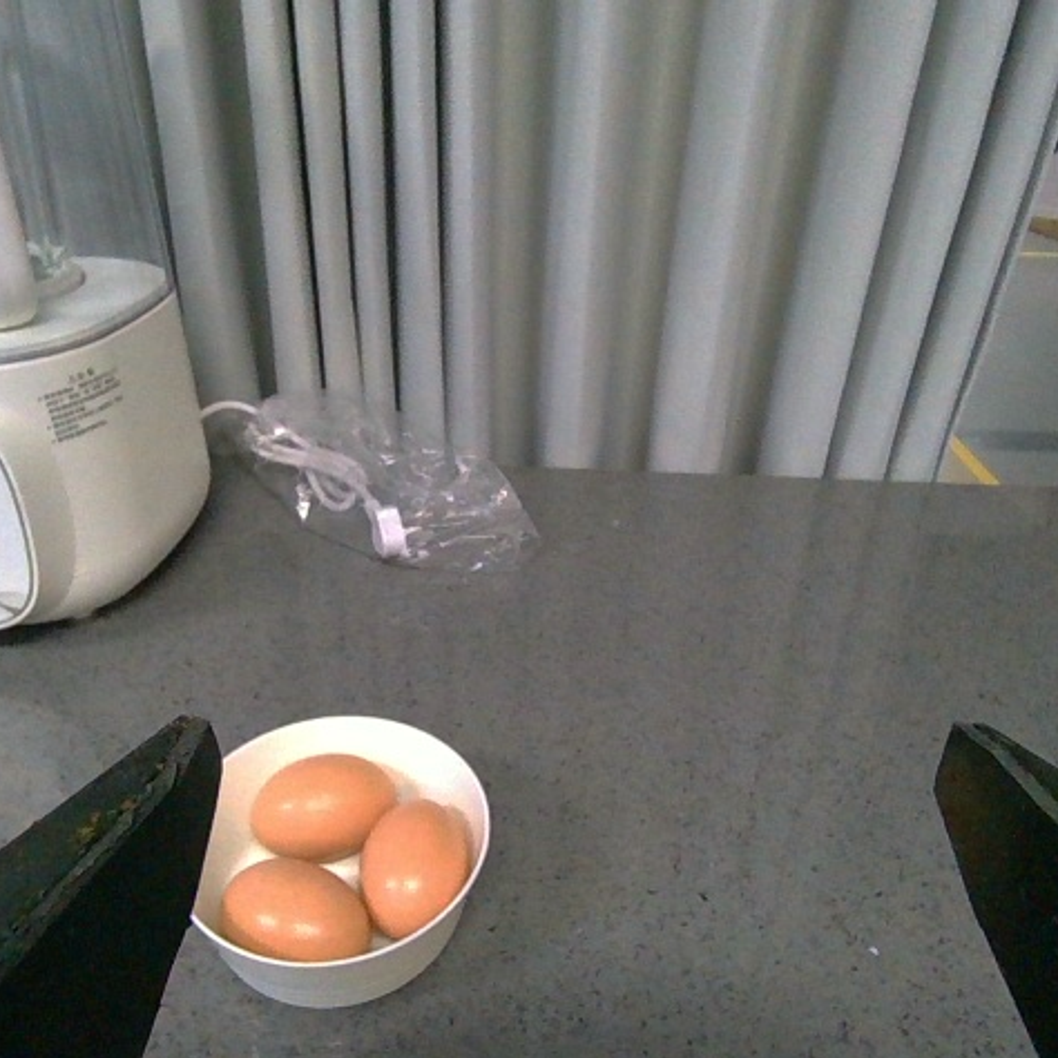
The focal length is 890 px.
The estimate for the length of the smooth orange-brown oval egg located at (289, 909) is 5 centimetres.
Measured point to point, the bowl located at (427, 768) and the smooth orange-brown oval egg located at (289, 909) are 9 centimetres apart.
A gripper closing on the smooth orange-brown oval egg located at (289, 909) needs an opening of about 4 centimetres.
